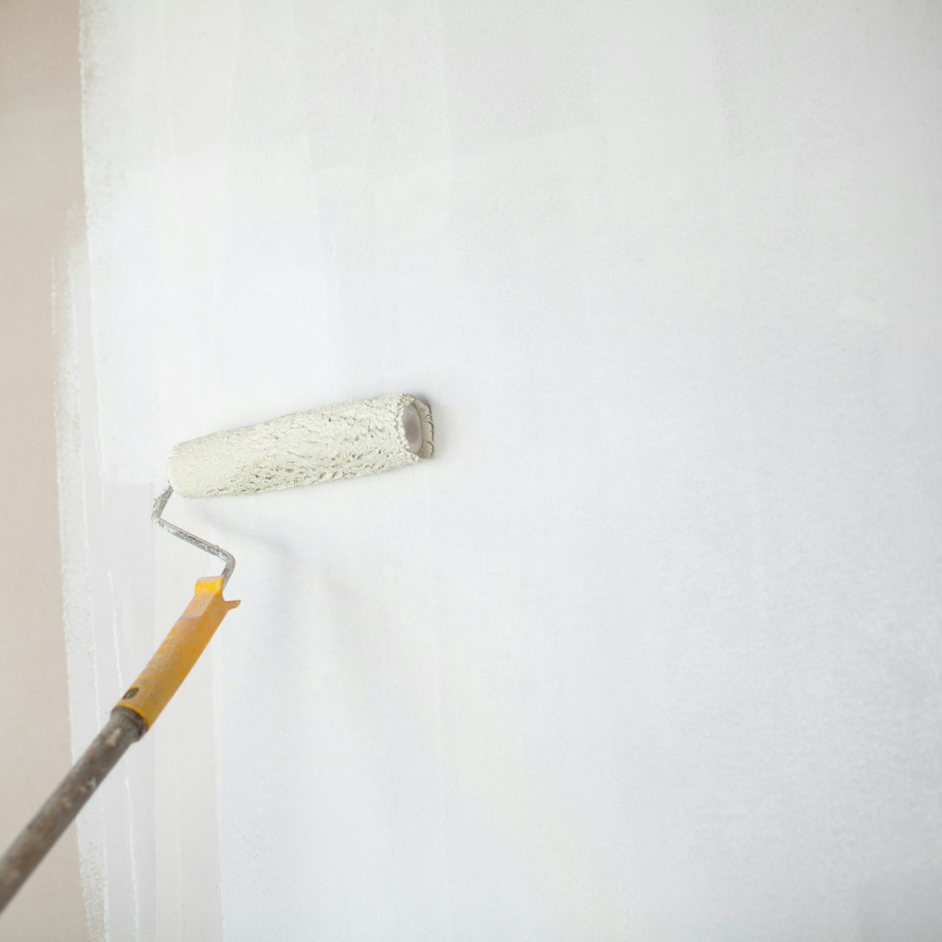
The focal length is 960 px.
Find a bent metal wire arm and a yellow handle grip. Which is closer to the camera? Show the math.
Bent metal wire arm: at (191, 536), depth ≈ 83.7 cm
Yellow handle grip: at (177, 651), depth ≈ 75.3 cm
Comparison: 75.3 < 83.7
Closer to the camera: yellow handle grip
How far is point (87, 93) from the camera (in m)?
0.956
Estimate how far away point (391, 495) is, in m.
0.831
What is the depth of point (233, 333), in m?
0.898
